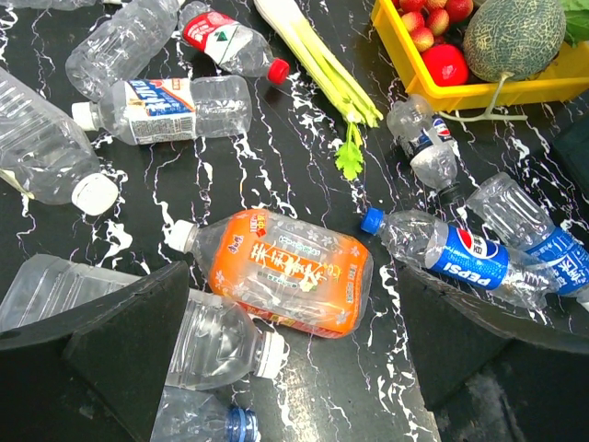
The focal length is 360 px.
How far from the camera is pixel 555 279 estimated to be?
424 mm

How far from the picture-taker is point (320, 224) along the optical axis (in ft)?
1.464

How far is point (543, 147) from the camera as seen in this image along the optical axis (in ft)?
1.927

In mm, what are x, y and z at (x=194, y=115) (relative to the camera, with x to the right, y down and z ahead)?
(-114, -123, 404)

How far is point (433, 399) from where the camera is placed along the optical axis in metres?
0.109

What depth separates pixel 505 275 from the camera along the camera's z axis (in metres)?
0.408

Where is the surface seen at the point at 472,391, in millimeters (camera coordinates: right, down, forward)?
(42, 40, 85)

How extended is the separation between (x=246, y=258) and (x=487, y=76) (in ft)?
1.447

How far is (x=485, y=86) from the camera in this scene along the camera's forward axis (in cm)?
52.0

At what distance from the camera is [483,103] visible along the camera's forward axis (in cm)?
57.3

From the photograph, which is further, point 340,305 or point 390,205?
point 390,205

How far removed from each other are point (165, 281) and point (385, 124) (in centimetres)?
48.0

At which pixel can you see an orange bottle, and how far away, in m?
(294,262), 0.339 m

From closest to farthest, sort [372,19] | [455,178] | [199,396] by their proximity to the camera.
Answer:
[199,396], [455,178], [372,19]

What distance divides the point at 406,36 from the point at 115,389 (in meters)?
0.586

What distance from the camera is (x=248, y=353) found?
0.310 metres

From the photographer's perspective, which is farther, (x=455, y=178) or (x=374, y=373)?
(x=455, y=178)

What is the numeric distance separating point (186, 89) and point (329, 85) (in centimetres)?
20.3
